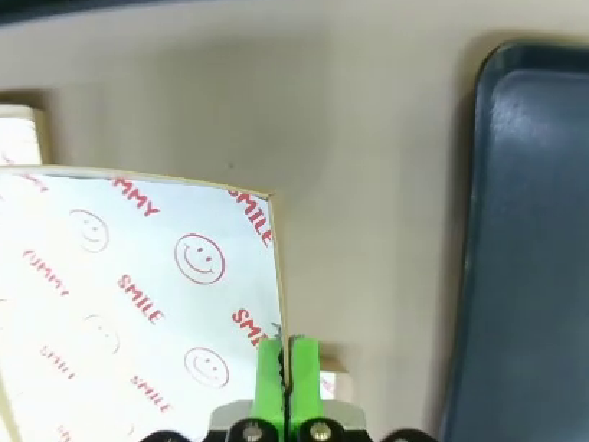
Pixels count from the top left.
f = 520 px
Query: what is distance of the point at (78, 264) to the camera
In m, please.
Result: About 0.152 metres
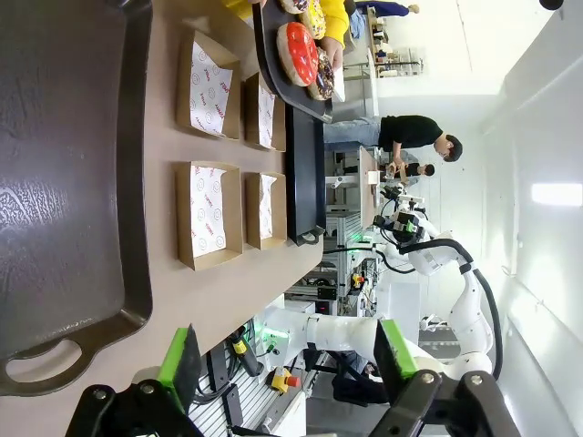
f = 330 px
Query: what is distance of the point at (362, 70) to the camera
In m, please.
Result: About 3.682 metres
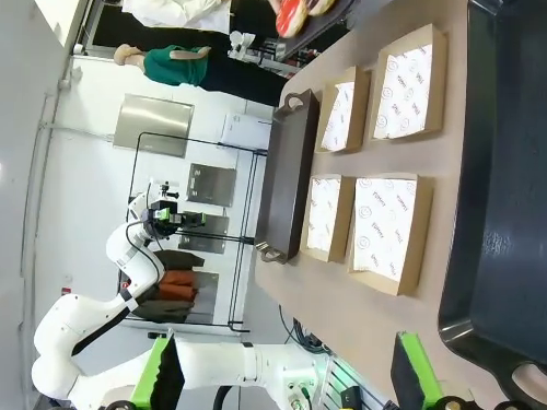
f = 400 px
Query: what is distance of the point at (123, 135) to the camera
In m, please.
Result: About 3.999 metres
